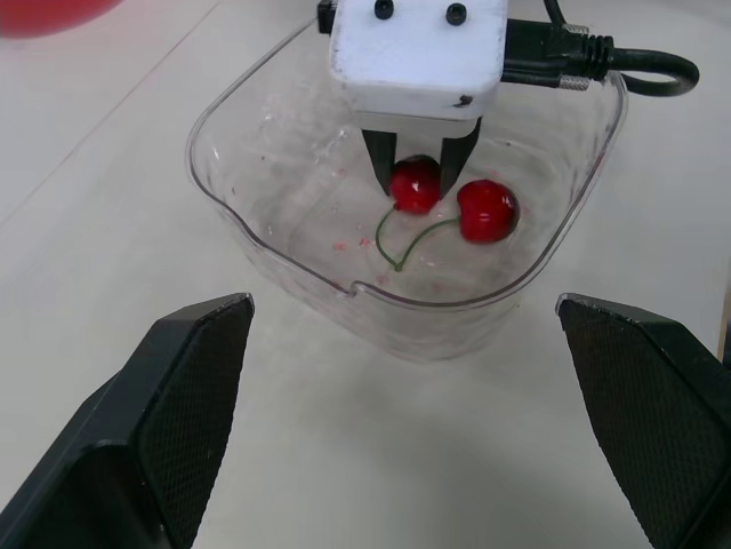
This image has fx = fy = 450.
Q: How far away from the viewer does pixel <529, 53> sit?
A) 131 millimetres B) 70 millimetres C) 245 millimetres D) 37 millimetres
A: A
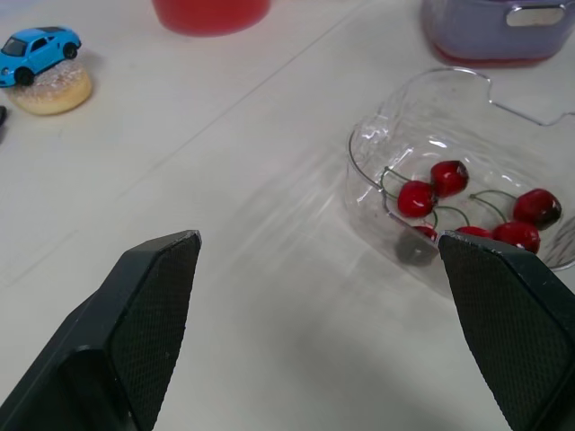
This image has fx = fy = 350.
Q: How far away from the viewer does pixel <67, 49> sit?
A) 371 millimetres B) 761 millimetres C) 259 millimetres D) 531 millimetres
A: A
